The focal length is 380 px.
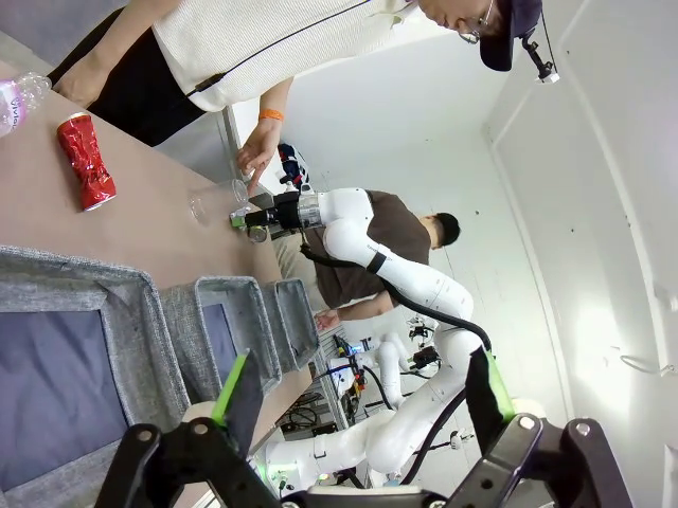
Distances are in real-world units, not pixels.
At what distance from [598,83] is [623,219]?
31.86 inches

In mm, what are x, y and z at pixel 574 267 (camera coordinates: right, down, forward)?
(1822, 54, 2637)

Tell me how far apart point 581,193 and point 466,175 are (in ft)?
4.858

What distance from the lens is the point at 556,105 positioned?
84.65 inches

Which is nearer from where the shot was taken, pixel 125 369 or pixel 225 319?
pixel 125 369

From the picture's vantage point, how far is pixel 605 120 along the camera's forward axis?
1707 millimetres

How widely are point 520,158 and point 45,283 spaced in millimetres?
3411

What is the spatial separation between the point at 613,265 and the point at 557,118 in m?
1.048

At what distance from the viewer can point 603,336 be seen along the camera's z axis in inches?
93.63

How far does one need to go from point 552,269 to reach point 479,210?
0.929m

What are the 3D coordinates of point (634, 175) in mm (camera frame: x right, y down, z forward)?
(1585, -463, 1623)

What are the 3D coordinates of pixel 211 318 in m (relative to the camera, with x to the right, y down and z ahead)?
(-0.247, 0.109, 0.692)

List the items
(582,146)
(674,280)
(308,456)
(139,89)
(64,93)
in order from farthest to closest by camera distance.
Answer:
1. (582,146)
2. (674,280)
3. (308,456)
4. (139,89)
5. (64,93)

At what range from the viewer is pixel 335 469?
94.1 centimetres

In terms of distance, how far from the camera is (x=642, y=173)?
1.544m

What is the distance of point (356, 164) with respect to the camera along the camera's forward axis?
3736 millimetres

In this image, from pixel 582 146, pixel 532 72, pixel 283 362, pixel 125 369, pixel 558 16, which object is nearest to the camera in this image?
pixel 125 369

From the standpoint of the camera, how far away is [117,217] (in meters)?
0.495

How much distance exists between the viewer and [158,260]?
1.900ft

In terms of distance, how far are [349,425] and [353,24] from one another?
196.5 centimetres

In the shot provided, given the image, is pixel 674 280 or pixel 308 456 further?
pixel 674 280

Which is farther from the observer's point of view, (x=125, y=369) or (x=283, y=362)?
(x=283, y=362)

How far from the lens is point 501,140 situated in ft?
10.705
